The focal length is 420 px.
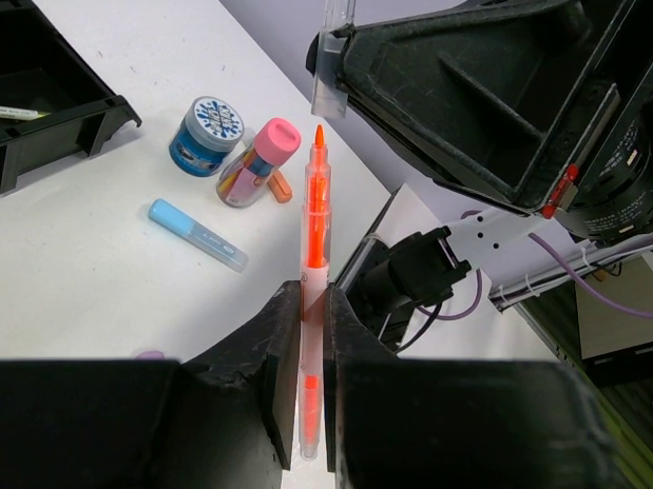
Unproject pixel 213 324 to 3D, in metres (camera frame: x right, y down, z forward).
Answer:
(-0.115, 0.081, 0.423)

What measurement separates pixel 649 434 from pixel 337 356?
13.535 feet

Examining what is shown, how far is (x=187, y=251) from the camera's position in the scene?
0.443 metres

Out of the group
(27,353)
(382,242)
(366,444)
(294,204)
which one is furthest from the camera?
(382,242)

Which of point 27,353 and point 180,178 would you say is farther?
point 180,178

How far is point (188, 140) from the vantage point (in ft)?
1.506

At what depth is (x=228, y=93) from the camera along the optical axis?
60.7cm

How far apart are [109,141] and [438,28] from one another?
0.423 m

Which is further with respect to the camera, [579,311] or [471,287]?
[579,311]

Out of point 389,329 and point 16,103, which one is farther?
point 389,329

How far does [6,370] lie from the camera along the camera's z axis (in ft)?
0.110

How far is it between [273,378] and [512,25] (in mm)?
133

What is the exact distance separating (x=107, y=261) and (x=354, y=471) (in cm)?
41.0

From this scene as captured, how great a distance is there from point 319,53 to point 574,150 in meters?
0.091

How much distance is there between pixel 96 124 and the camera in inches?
15.14

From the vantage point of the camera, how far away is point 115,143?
448mm

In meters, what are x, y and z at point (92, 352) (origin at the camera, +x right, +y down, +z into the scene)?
(-0.194, 0.090, 0.342)

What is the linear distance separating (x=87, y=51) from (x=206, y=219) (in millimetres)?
243

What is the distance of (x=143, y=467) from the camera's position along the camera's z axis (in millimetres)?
31

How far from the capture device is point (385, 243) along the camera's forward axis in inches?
25.79

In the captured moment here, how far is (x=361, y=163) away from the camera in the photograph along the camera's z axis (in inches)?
29.61

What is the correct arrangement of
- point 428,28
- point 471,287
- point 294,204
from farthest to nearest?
1. point 471,287
2. point 294,204
3. point 428,28

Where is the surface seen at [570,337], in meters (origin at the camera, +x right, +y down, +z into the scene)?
(1.892, 0.725, 3.170)
